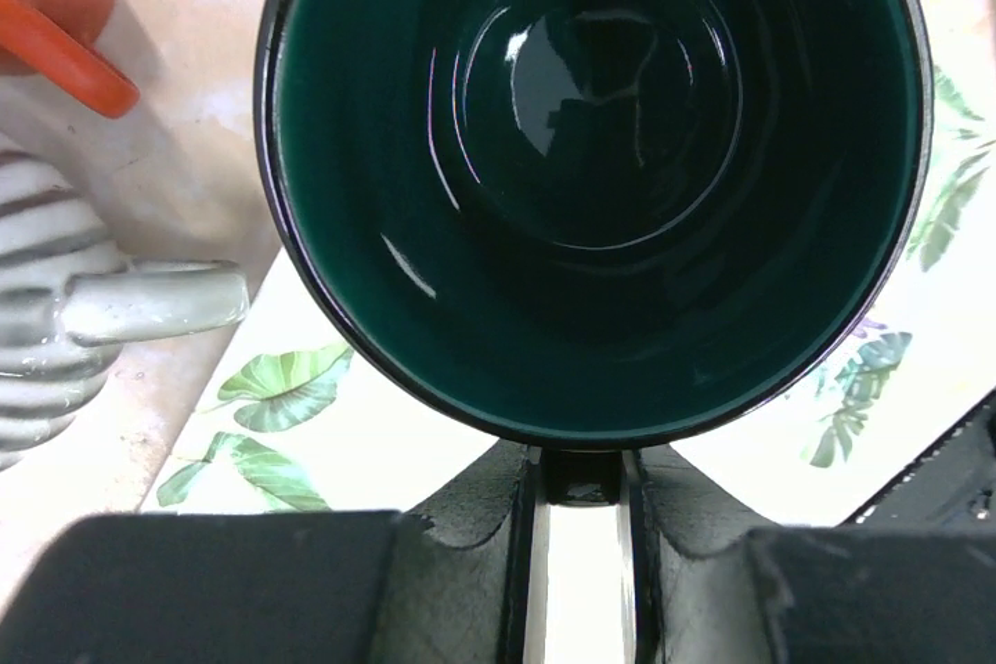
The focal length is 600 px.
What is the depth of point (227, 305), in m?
0.17
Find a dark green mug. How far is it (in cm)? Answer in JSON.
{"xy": [594, 186], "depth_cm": 14.6}
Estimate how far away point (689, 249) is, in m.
0.14
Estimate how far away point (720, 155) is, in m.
0.14
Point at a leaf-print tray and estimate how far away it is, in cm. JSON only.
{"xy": [309, 436], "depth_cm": 22.8}
